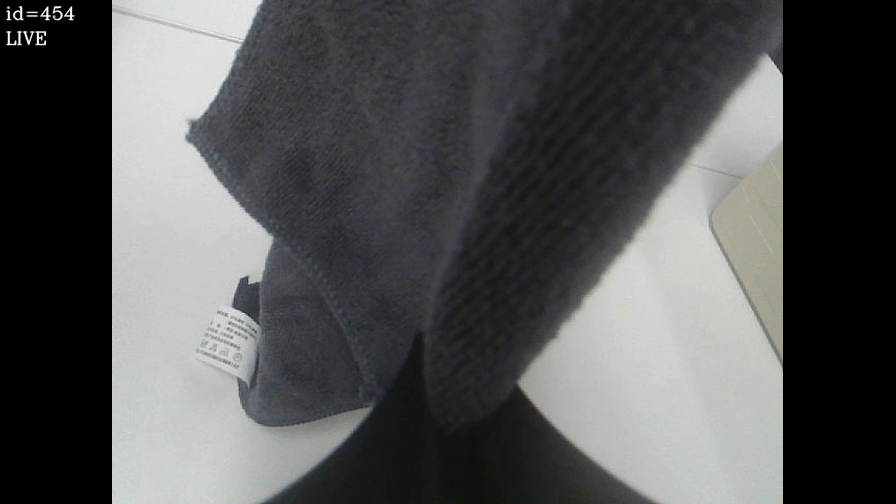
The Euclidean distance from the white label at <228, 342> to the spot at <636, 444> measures 224 mm.
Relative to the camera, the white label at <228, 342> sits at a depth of 229 mm.
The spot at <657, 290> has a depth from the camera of 381 mm.
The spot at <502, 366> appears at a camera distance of 76 mm.
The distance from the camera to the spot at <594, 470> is 68 mm.
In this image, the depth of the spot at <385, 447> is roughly 73 mm.
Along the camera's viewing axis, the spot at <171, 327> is 228 mm out.
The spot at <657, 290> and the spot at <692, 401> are 80 mm apart.
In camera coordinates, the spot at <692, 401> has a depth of 335 mm.
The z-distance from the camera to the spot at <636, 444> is 297 mm.
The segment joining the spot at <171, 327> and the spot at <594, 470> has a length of 211 mm.
